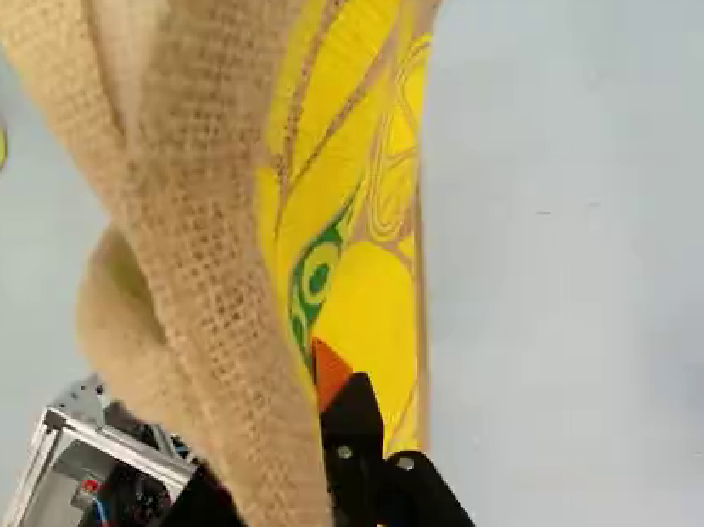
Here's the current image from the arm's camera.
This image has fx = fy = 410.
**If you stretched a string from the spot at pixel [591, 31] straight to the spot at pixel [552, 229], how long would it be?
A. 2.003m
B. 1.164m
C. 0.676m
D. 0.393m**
D. 0.393m

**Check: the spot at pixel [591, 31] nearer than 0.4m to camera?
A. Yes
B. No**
B. No

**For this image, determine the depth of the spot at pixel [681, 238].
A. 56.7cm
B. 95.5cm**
B. 95.5cm

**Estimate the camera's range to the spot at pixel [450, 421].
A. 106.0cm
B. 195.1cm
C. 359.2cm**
A. 106.0cm

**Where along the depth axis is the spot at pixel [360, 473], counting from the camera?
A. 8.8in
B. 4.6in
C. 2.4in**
B. 4.6in

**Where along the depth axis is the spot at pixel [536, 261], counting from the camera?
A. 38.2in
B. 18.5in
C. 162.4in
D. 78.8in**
A. 38.2in

